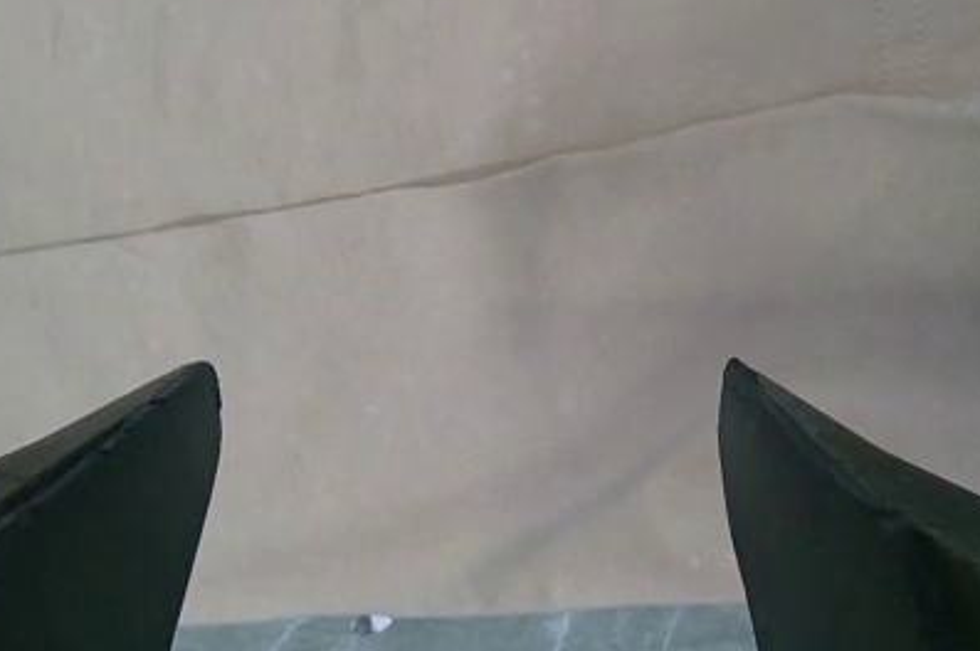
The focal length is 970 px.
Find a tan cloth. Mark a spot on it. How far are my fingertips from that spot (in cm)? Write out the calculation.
Where the fingertips would meet: pixel (464, 392), depth ≈ 14.9 cm
Tan cloth: pixel (470, 373), depth ≈ 22.9 cm
Ahead = object depth − fingertip depth = 22.9 − 14.9 = 8.0 cm
Right of the fingertips ≈ -0.2 cm
Down from the fingertips ≈ 0.6 cm
Distance = √(ahead² + right² + down²) = √(8.0² + (-0.2)² + 0.6²) = 8.0 cm
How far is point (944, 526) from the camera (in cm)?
8.5
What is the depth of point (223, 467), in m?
0.256
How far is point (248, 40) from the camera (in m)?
0.224
